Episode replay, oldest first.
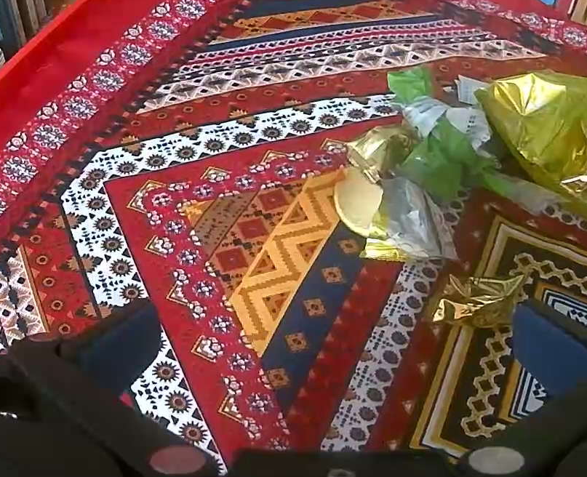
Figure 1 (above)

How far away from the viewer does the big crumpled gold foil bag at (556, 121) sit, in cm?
It's about 38.2 centimeters away.
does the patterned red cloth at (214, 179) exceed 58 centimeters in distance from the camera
no
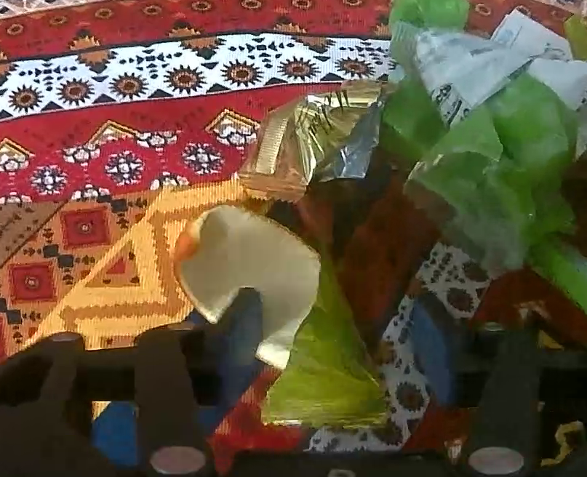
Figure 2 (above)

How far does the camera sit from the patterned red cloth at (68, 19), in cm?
Its depth is about 23.4 centimeters.
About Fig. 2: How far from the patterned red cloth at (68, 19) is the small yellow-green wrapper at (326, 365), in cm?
About 20.2 centimeters.
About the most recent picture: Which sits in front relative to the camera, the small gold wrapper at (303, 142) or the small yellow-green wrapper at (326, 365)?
The small yellow-green wrapper sits closer.
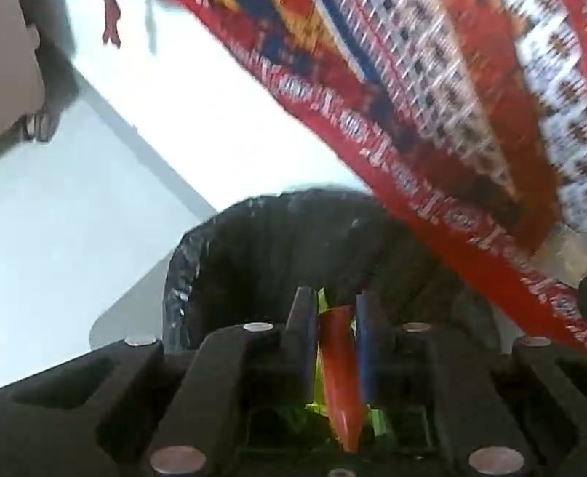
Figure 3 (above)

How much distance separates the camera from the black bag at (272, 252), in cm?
51.6 centimeters, roughly.
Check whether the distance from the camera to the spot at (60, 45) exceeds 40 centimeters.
yes
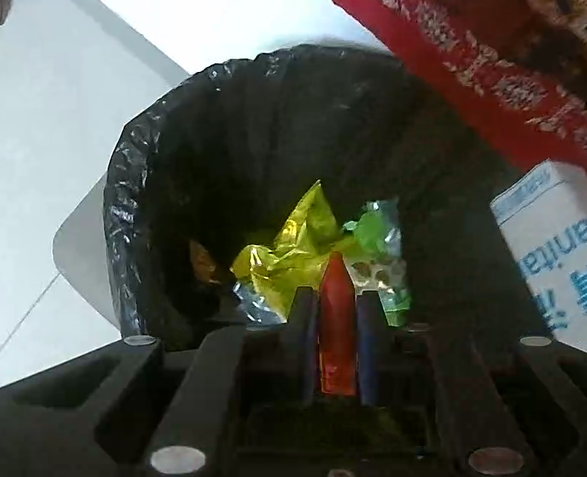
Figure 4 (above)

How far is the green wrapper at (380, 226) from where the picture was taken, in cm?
44.8 centimeters.
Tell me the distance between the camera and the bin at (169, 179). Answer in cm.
I'd say 33.2 centimeters.
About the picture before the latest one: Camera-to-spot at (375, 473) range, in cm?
That's 6.3 centimeters.
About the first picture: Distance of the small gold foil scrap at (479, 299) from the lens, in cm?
The small gold foil scrap at (479, 299) sits about 35.9 centimeters away.
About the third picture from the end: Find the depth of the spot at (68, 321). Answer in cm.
Approximately 17.6 centimeters.
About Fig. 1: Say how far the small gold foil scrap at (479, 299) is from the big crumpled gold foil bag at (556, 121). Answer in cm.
That's roughly 15.5 centimeters.
